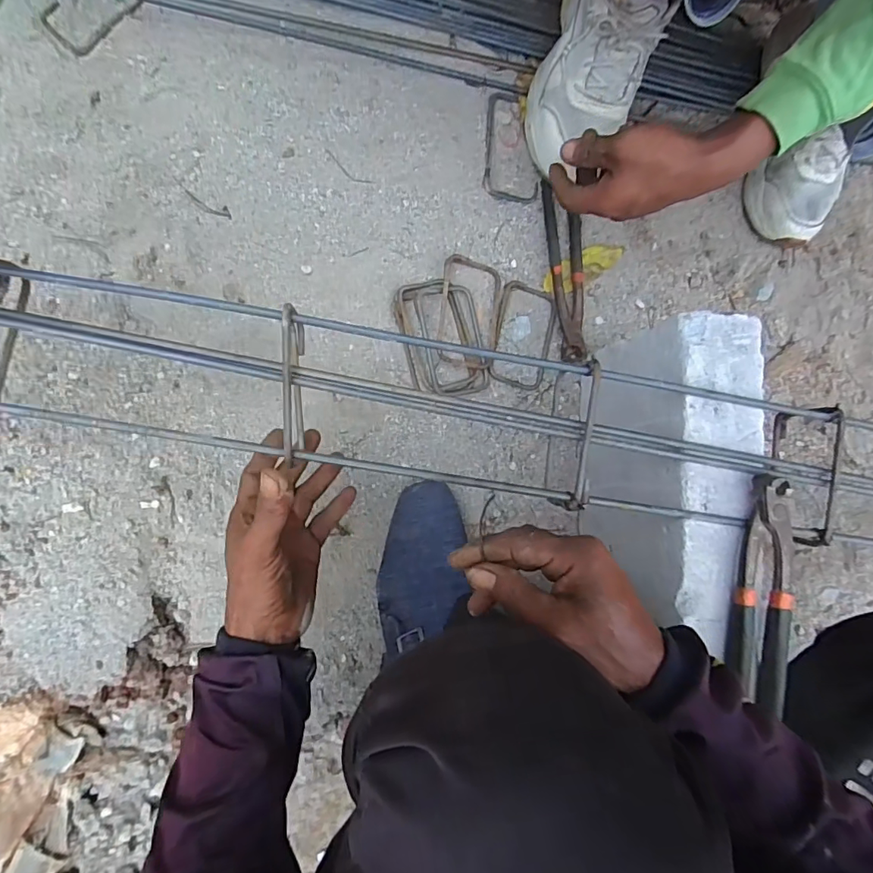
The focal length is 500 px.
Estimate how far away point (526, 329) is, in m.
0.571
